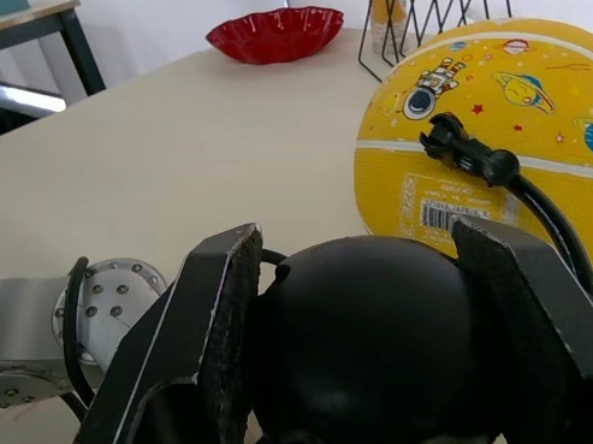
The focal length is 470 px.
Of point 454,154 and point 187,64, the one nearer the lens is point 454,154.
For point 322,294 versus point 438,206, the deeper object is point 438,206.
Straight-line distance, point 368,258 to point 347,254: 0.4 centimetres.
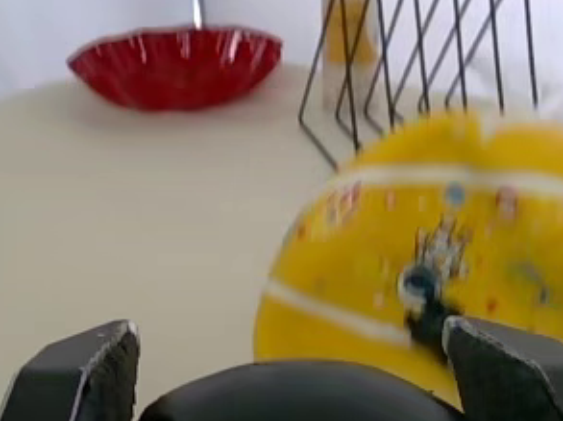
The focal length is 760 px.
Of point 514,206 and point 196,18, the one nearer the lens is point 514,206.
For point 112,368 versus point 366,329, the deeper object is point 366,329.
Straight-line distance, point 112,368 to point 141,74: 86.5 centimetres.
